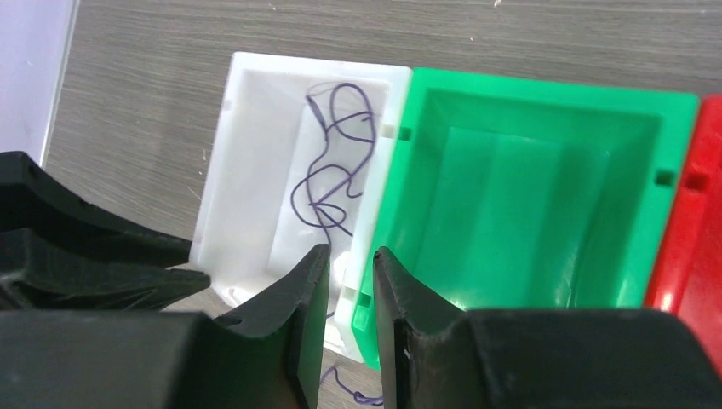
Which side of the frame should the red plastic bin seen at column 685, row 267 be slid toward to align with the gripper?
left
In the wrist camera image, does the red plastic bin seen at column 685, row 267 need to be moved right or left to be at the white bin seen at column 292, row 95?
left
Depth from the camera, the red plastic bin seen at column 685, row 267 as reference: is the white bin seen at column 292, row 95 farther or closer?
farther
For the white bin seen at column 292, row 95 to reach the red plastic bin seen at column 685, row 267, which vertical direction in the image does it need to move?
down
